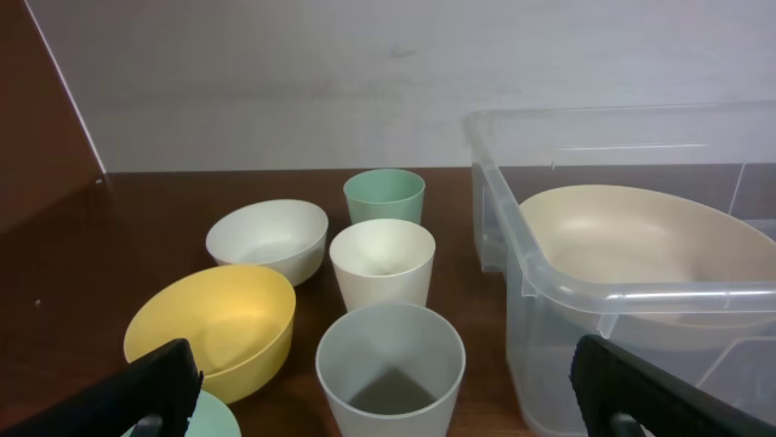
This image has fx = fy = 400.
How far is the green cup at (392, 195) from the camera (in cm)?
39.5
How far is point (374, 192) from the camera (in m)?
0.41
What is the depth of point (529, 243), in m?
0.20
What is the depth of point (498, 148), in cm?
40.2
